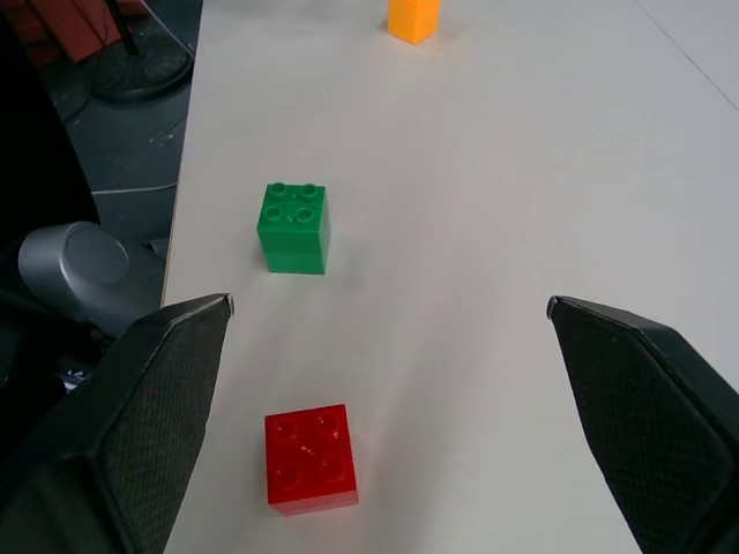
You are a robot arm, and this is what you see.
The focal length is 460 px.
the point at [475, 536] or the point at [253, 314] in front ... The point at [475, 536].
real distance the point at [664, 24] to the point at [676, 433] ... 44.4 cm.
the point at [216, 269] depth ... 24.6 cm.
